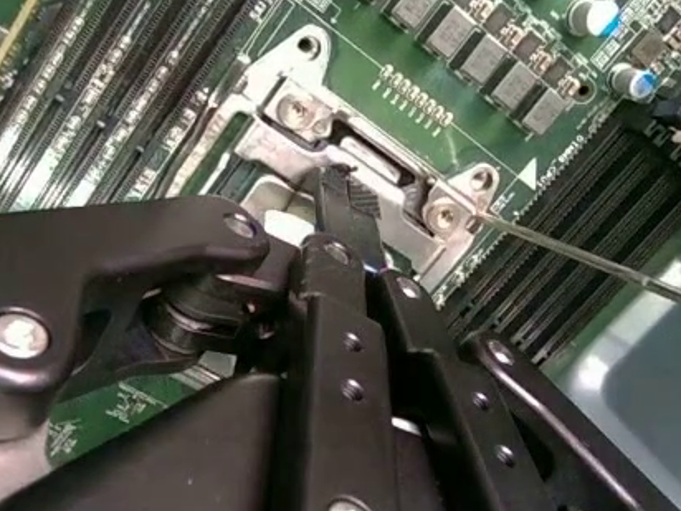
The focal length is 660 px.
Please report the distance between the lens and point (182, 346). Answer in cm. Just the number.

11

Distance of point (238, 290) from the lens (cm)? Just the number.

11

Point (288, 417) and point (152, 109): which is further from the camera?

point (152, 109)

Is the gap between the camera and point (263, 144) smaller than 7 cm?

nope

